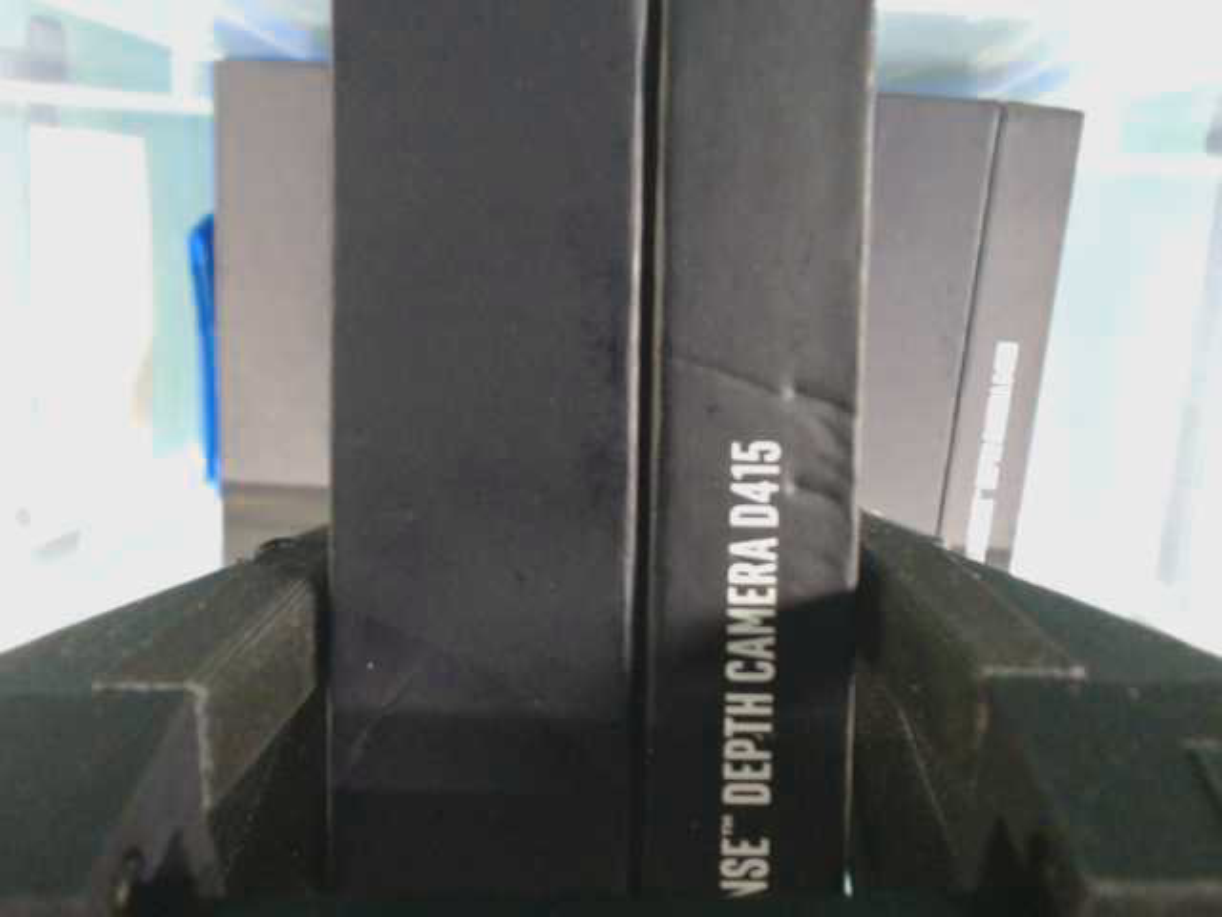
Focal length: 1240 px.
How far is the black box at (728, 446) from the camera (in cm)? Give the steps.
Physical span: about 2.0 cm
Opposite edges: (656, 444), (854, 450)
Span in pixels = sqrt((854 - 656)^2 + (450 - 444)^2) = 198 px
Distance from the camera = focal length * physical span / span in pixels = 1240 * 2.0 / 198 = 12.5 cm
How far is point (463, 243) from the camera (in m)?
0.121
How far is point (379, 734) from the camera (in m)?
0.126
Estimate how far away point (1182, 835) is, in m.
0.079
